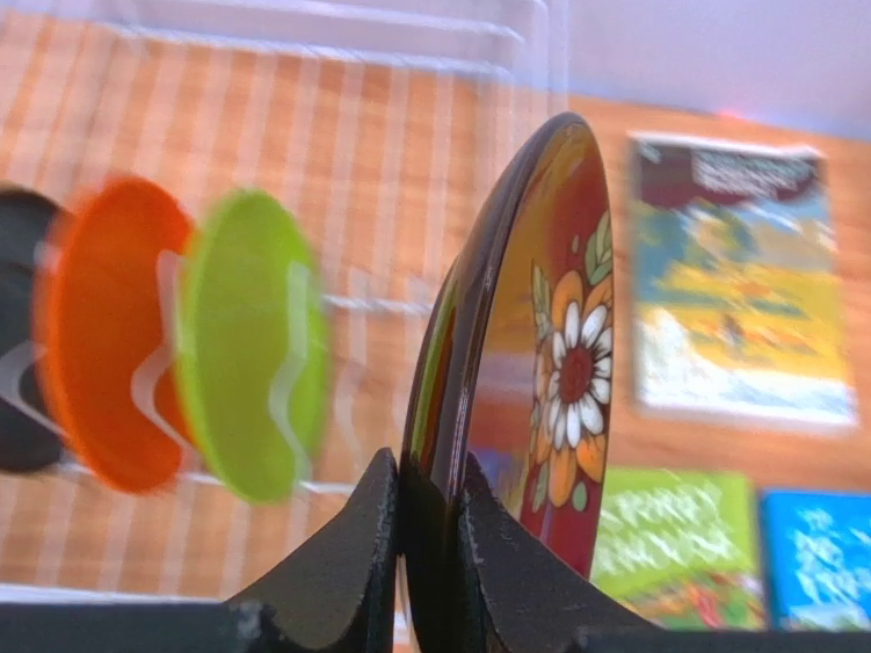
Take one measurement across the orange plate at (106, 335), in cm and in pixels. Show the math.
True span: about 13.9 cm
Edge pixels: (115, 176), (115, 488)
Span in pixels = 488 - 176 = 312 px
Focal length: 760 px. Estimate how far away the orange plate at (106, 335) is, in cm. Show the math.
Depth = focal length * true span / span in pixels = 760 * 13.9 / 312 = 33.9 cm
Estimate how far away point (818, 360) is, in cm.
45.0
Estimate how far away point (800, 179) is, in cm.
50.0
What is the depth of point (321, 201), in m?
0.490
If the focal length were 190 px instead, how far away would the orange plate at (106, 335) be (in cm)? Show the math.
Depth = focal length * true span / span in pixels = 190 * 13.9 / 312 = 8.5 cm
